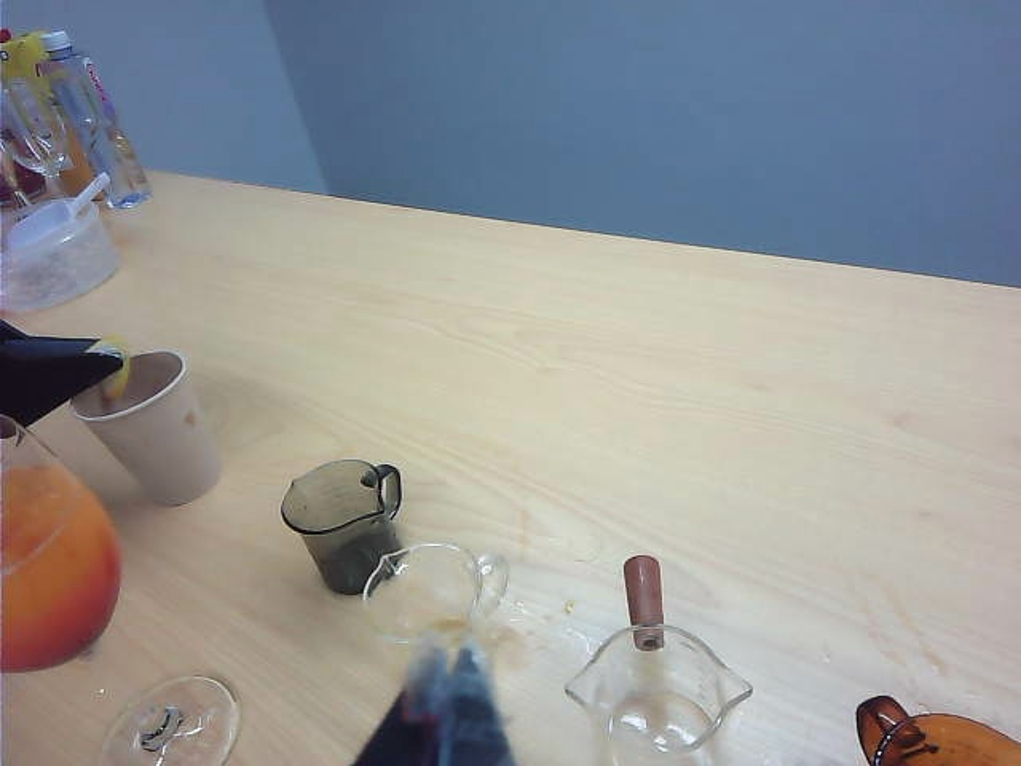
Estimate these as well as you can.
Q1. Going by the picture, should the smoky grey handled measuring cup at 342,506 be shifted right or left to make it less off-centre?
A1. Right.

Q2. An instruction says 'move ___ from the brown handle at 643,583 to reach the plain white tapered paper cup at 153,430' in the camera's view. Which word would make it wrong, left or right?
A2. Right.

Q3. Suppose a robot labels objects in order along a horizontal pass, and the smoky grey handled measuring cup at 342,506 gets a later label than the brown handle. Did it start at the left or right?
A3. Right.

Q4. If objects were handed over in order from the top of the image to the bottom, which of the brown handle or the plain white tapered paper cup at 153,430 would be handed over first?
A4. The plain white tapered paper cup.

